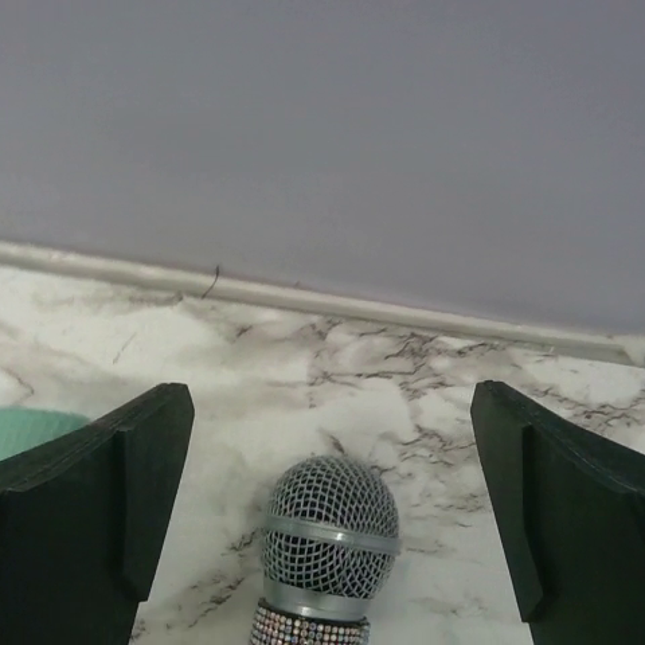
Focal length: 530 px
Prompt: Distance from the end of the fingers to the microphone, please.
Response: ~1.8 inches

